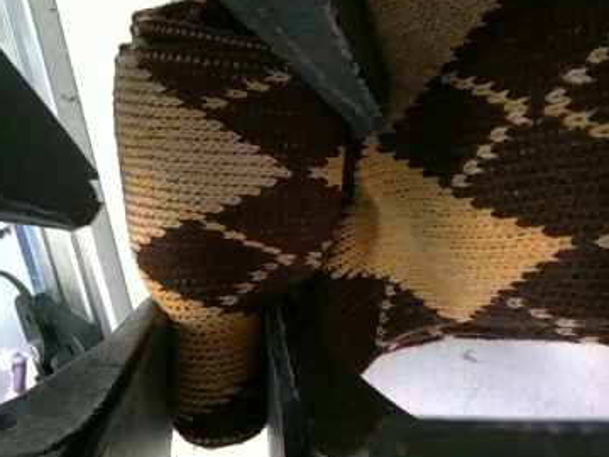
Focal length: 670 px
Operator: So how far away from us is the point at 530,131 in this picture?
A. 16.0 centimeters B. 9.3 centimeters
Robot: B.
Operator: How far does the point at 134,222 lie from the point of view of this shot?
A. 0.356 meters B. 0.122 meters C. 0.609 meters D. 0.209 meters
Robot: B.
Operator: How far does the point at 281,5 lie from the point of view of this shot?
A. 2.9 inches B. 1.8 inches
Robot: A.
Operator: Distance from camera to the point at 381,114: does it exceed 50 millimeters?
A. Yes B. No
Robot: A.
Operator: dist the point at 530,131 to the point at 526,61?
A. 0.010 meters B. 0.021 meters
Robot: A.
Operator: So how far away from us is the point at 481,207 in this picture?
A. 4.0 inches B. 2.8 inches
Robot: A.
